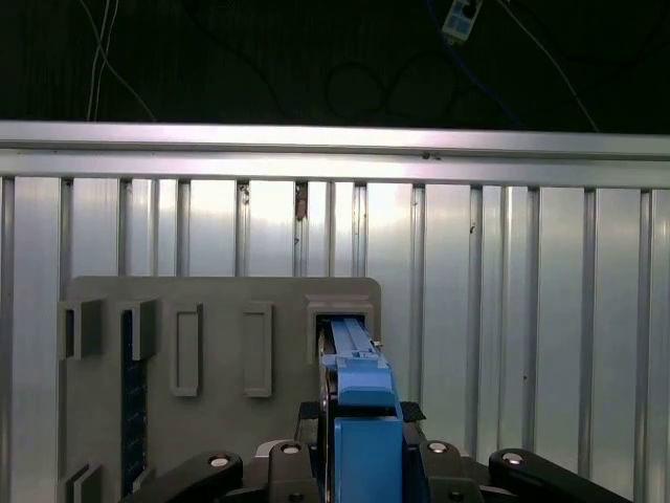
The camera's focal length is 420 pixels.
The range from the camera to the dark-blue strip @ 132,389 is 0.26 m.
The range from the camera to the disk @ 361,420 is 0.12 m.
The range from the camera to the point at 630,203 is 0.29 m.
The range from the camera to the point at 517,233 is 0.29 m.
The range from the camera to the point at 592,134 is 0.28 m.
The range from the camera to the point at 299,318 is 0.27 m.
